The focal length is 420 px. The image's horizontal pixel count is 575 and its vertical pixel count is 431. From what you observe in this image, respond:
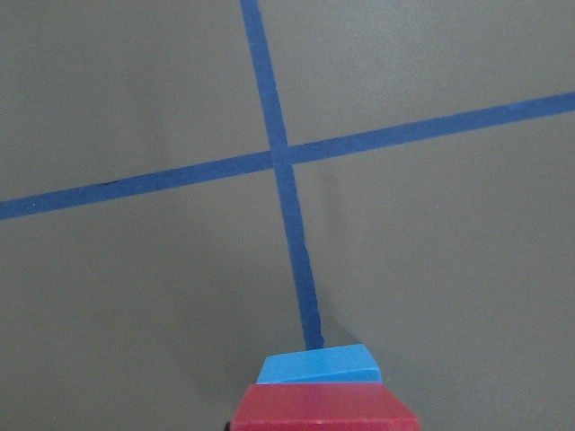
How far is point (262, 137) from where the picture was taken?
223 millimetres

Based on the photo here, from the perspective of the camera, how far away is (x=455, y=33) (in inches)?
8.71

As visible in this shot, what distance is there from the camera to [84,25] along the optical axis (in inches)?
9.20

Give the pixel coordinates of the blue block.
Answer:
[319, 366]

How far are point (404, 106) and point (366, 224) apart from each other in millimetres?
66

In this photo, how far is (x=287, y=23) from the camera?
0.227 m

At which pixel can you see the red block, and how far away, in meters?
(324, 406), 0.134 meters

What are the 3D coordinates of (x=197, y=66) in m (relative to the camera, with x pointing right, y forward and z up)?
(-0.049, 0.228, 0.082)

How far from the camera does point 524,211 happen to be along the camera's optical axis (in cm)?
21.2

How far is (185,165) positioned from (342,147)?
84mm

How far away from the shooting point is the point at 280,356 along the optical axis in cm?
20.6

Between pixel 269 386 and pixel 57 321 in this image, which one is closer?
pixel 269 386

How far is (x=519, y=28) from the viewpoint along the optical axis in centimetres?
22.0

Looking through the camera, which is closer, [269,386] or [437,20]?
[269,386]

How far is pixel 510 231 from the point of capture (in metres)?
0.212

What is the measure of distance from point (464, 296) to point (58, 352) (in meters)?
0.213

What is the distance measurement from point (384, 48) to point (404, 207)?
0.086 metres

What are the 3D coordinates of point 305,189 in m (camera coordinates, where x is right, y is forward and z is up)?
(0.009, 0.219, 0.014)
